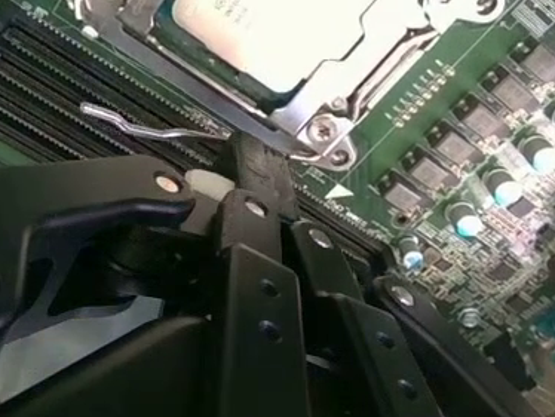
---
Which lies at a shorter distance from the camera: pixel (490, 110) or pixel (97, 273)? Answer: pixel (97, 273)
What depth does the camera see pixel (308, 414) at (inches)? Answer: roughly 2.8 inches
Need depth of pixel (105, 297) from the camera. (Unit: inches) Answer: roughly 4.2 inches
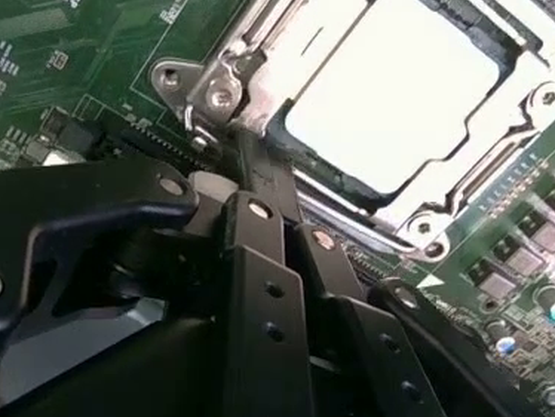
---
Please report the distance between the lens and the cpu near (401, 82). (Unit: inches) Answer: roughly 5.9 inches
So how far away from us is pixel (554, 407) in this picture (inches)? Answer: roughly 9.1 inches
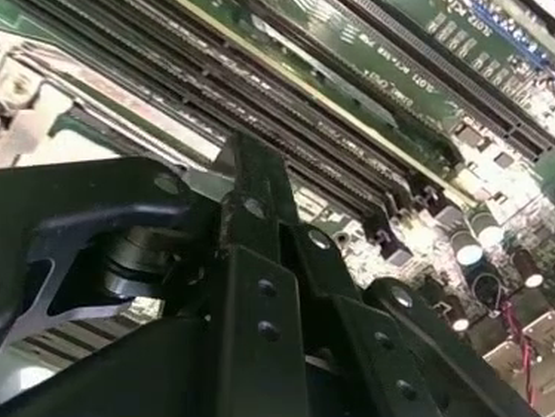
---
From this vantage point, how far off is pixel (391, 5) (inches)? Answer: roughly 6.3 inches
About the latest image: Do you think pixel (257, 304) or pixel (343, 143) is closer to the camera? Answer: pixel (257, 304)
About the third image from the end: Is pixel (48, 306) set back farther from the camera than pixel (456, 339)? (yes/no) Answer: no
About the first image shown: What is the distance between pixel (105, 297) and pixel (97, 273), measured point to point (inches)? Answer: roughly 0.2 inches
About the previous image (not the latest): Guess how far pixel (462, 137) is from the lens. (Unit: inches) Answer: roughly 6.4 inches
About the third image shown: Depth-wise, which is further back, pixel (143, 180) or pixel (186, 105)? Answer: pixel (186, 105)
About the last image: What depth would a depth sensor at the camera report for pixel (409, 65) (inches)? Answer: roughly 6.6 inches
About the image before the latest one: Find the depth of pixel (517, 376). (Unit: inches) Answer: roughly 8.6 inches
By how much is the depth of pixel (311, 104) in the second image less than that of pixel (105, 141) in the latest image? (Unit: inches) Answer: 0.9 inches
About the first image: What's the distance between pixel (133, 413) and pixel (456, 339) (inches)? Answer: roughly 2.8 inches
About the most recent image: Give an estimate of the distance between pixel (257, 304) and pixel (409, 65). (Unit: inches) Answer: roughly 4.2 inches
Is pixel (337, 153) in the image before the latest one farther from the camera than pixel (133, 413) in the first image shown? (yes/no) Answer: yes
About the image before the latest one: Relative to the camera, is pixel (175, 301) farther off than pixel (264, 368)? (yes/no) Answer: yes
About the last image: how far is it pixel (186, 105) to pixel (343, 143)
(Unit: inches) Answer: roughly 2.0 inches
